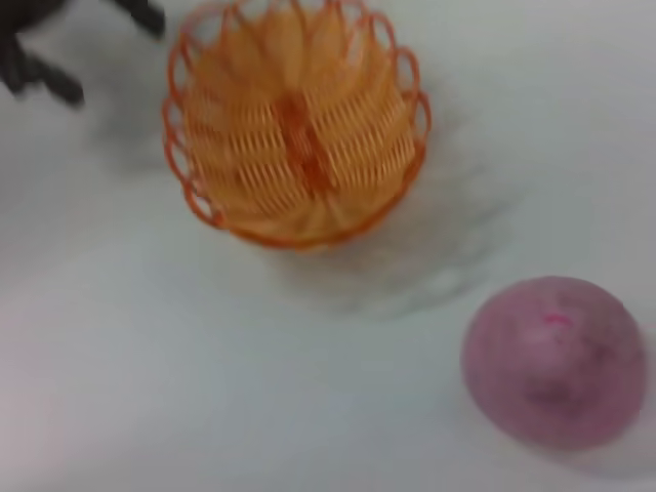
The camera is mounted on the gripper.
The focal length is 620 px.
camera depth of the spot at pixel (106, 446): 28 cm
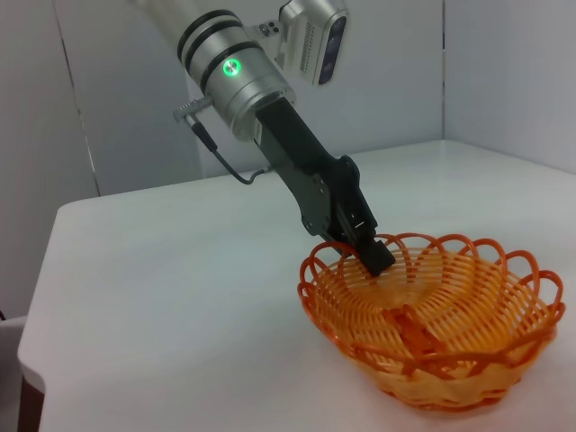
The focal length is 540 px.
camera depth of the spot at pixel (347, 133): 84 cm
